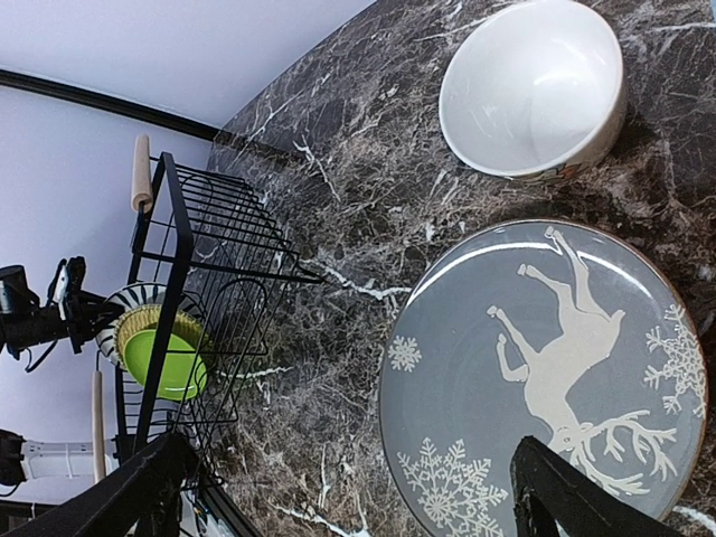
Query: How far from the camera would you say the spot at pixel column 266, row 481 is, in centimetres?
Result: 41.9
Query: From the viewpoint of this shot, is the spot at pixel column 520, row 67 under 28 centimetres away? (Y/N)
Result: Y
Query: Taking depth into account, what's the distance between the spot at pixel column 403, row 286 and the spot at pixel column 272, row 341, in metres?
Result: 0.219
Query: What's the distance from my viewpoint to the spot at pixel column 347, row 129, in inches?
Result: 16.1
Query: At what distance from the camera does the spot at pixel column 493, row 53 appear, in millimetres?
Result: 204
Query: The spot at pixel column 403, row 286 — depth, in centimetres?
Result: 30.2
